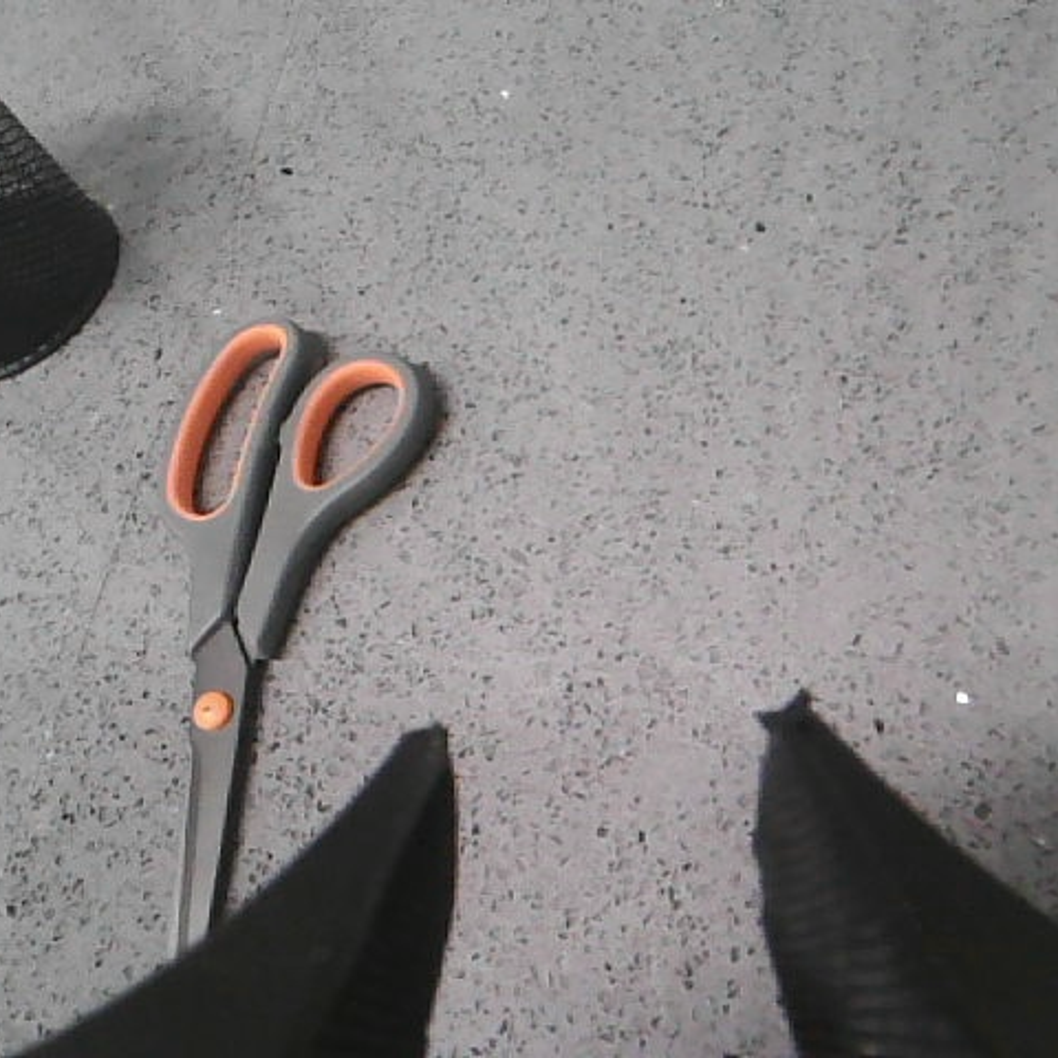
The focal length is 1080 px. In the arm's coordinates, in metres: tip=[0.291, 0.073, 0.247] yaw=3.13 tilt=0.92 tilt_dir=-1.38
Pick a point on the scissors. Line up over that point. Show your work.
Scissors: at (254, 545)
Spot straight below the gripper: (780, 963)
Gap right in the picture ≈ -0.130 m
Gap up in the picture ≈ 0.112 m
Picture right, in the arm's axes = (cos(yaw), sin(yaw)) = (cos(3.13), sin(3.13)) = (-1.000, 0.012)
Picture up, in the arm's axes = (-sin(yaw), cos(yaw)) = (-0.012, -1.000)
Move = gap right · picture right + gap up · picture up = -0.130 · (-1.000, 0.012) + 0.112 · (-0.012, -1.000) = (0.129, -0.114) m
Goal = tip + move = (0.291, 0.073) + (0.129, -0.114) = (0.420, -0.041) m
Length of the move = √(0.129² + (-0.114)²) = 0.172 m
Lined up before moving (within 0.02 m)? 0.172 ≥ 0.02, so no
